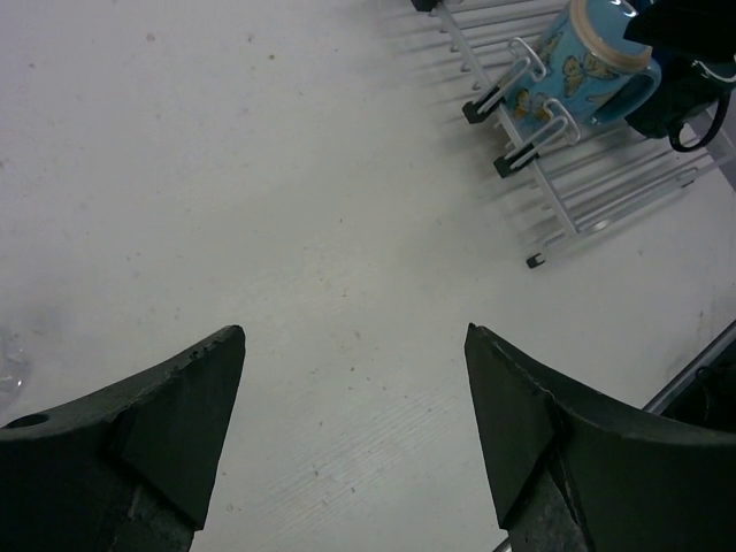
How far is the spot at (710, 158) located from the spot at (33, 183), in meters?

0.773 m

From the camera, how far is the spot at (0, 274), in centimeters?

31.2 cm

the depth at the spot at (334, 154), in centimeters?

42.9 cm

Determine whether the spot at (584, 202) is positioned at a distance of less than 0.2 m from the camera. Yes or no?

no

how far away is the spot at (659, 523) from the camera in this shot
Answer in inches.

2.2 in

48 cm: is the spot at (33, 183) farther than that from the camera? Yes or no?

no

